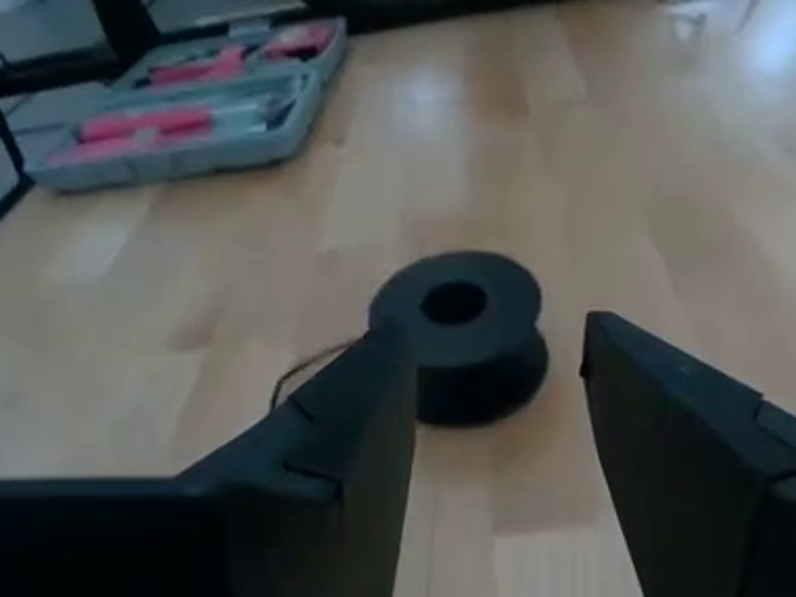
How far are the tips of the gripper jaws from the small round black spool? Use centimetres. No need to be exact.
16 cm.

